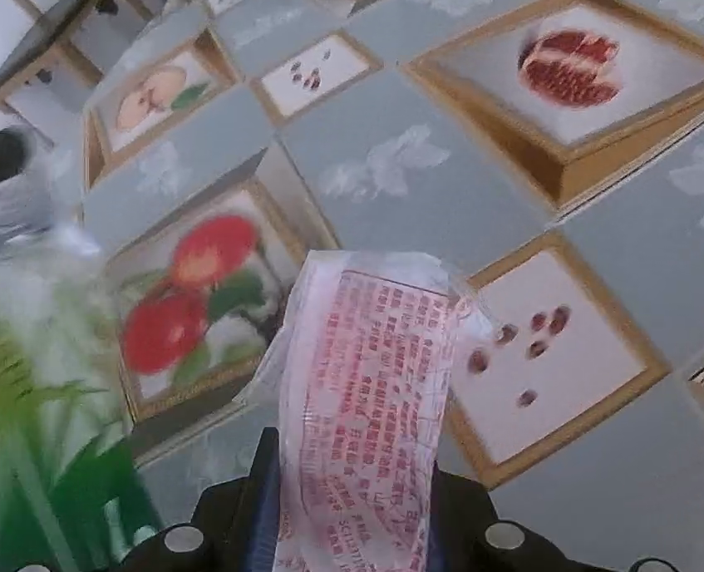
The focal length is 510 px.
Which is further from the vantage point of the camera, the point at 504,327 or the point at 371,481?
the point at 504,327

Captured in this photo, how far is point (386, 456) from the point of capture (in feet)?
0.34

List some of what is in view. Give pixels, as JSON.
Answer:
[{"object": "clear printed wrapper", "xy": [375, 435]}]

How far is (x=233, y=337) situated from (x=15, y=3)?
1.66 metres

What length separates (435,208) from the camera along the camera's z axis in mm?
199

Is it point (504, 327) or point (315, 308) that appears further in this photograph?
point (504, 327)

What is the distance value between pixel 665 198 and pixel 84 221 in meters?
0.32

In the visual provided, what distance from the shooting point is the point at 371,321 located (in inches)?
4.43

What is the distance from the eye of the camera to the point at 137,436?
0.654ft

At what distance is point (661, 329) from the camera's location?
0.459 ft

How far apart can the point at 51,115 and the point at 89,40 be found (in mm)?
248

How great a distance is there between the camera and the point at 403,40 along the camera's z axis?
0.27 metres

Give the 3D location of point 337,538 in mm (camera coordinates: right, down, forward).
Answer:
(-3, 58, 108)

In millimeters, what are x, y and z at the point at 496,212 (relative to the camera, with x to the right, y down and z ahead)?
(55, -28, 187)

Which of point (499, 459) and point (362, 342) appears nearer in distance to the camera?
point (362, 342)

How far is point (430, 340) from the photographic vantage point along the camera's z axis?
4.26 inches

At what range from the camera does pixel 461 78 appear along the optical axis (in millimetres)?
233

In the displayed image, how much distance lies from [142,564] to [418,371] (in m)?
0.07
